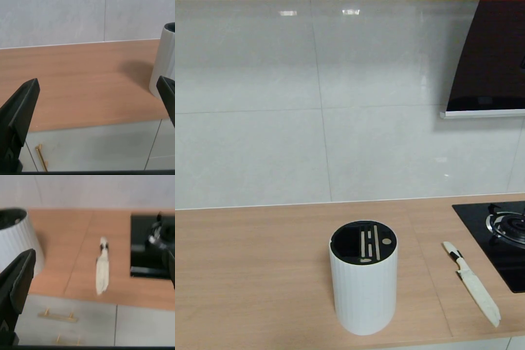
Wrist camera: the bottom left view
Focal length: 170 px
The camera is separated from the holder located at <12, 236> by 45.1 cm.
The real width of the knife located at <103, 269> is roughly 4.3 cm.
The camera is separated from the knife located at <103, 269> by 55.1 cm.
